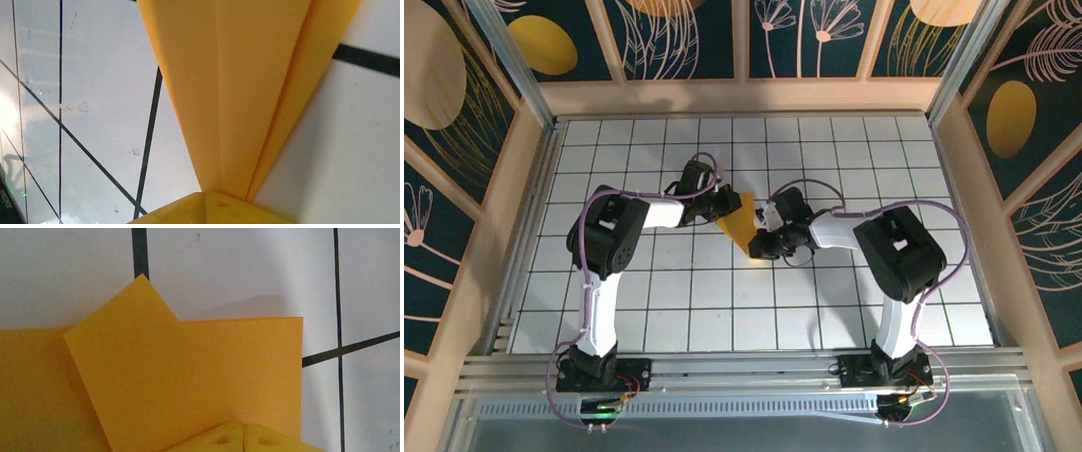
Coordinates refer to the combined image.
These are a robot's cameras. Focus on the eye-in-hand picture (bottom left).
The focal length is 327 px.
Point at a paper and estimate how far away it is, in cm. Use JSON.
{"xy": [178, 386], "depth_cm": 7.6}
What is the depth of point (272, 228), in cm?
11.5
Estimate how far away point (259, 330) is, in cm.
9.4
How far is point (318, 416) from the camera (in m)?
0.138
